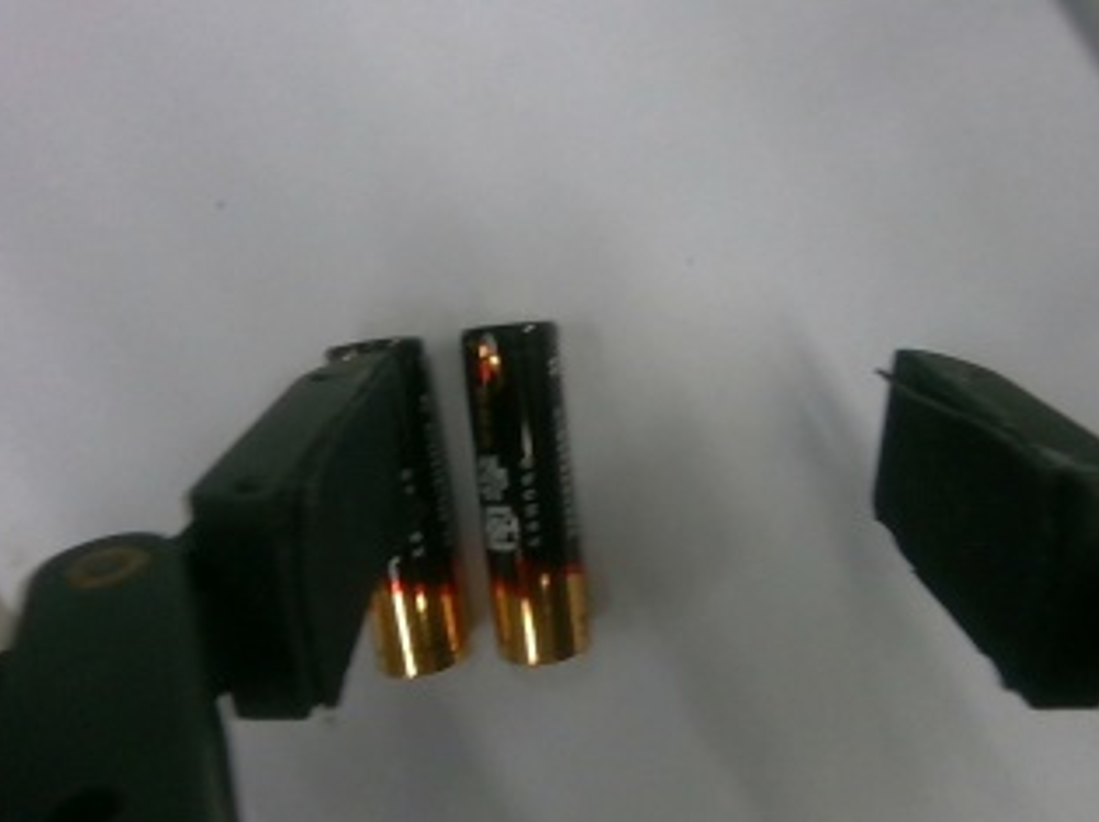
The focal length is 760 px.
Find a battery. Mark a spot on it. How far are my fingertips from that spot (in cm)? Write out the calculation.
Where the fingertips would meet: at (643, 463), depth ≈ 11.2 cm
Battery: at (509, 355), depth ≈ 10.7 cm
Ahead = object depth − fingertip depth = 10.7 − 11.2 = -0.5 cm
Right of the fingertips ≈ -1.9 cm
Down from the fingertips ≈ -1.6 cm
Straight-line distance = √(ahead² + right² + down²) = √((-0.5)² + (-1.9)² + (-1.6)²) = 2.5 cm
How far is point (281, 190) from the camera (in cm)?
11.8
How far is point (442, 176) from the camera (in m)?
0.117
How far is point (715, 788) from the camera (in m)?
0.125
